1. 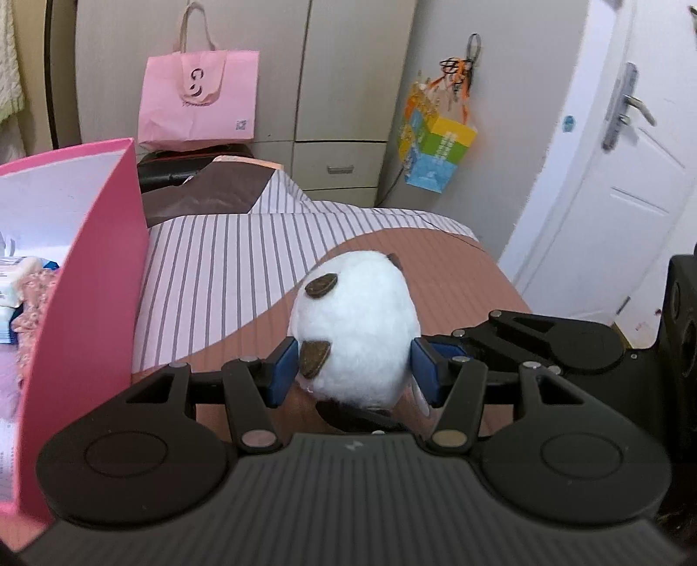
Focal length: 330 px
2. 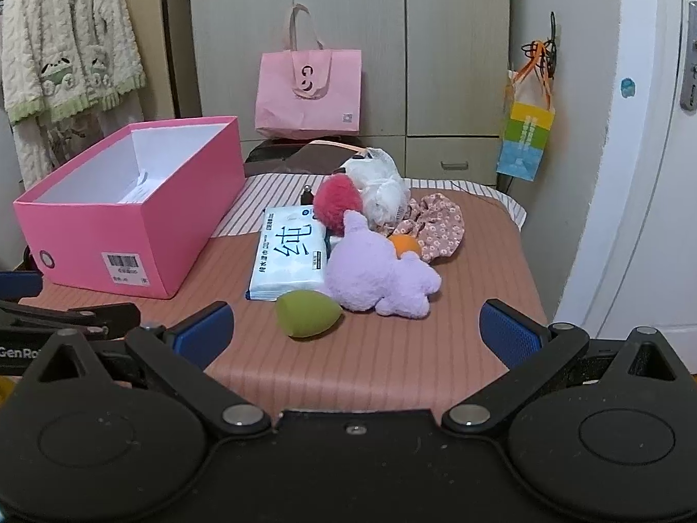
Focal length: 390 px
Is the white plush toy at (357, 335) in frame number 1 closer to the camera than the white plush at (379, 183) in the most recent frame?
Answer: Yes
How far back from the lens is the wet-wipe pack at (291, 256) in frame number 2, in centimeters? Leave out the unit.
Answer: 38.5
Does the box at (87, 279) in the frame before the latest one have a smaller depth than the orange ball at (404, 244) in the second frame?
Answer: Yes
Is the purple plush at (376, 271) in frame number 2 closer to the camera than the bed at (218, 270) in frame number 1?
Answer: No
